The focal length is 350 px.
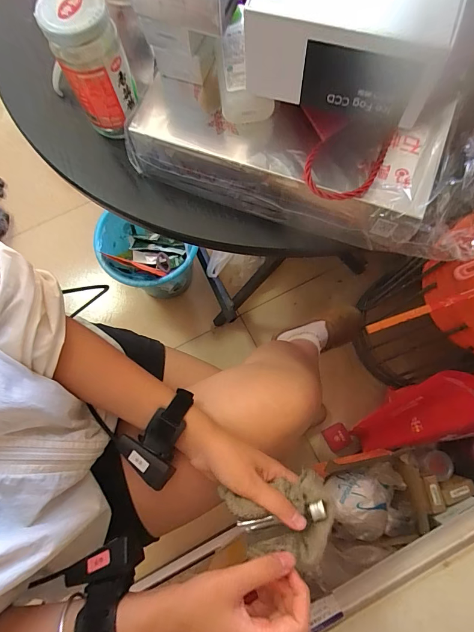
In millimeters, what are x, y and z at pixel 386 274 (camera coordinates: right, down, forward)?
(447, -123, 1057)

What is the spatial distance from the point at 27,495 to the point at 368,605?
0.444m

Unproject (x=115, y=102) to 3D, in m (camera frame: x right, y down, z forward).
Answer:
(-0.120, -0.210, 0.356)

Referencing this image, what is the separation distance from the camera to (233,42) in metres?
0.326

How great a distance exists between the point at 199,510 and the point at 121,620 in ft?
0.509

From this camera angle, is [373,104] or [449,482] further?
[449,482]

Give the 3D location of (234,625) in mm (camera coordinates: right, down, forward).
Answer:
(-2, 253, 276)

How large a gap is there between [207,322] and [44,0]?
2.768 ft

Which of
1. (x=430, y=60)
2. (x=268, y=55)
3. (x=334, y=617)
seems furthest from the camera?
(x=334, y=617)

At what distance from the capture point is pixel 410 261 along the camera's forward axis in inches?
39.61

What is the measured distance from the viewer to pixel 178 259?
0.971 m

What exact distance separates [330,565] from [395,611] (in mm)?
261

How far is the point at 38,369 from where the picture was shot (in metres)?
0.344

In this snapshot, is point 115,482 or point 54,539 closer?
point 54,539

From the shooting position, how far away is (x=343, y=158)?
31.6cm

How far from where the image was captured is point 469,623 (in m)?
0.440

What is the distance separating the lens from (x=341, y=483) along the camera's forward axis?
0.694 meters

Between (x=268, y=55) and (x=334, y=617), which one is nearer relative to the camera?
(x=268, y=55)

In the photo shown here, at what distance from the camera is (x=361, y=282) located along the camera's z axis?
3.613 ft

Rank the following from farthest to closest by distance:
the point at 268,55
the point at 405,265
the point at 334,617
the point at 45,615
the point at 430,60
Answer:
the point at 405,265
the point at 334,617
the point at 45,615
the point at 268,55
the point at 430,60

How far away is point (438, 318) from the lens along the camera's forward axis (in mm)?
636

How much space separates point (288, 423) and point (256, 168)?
0.910 feet

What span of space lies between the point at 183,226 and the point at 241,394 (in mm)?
208
